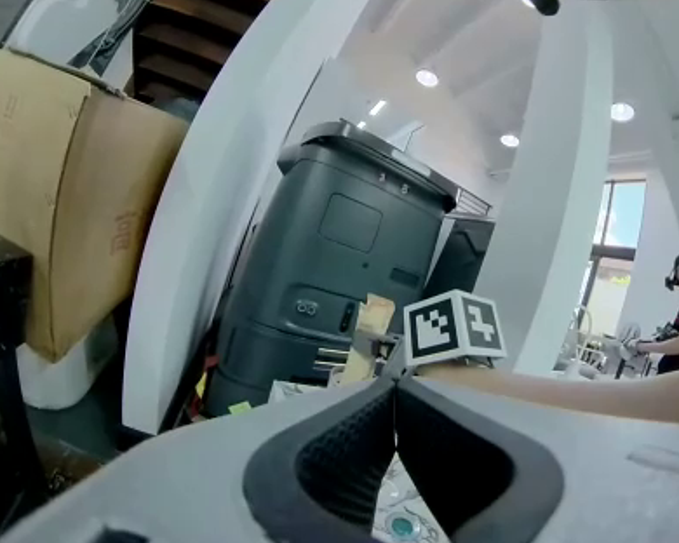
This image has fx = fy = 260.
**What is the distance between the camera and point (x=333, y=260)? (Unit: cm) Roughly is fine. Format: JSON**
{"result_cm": 71}

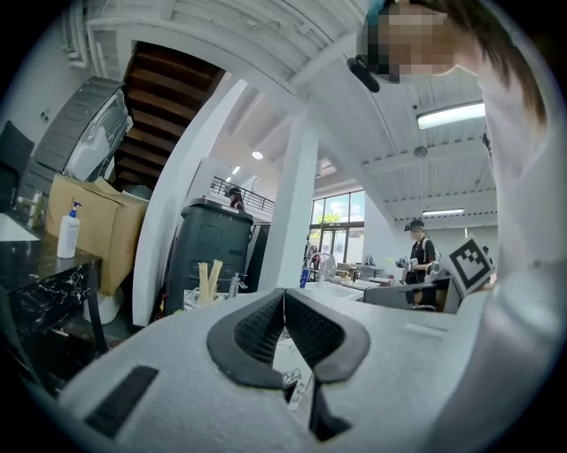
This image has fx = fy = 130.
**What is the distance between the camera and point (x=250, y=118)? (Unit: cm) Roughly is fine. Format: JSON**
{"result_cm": 455}

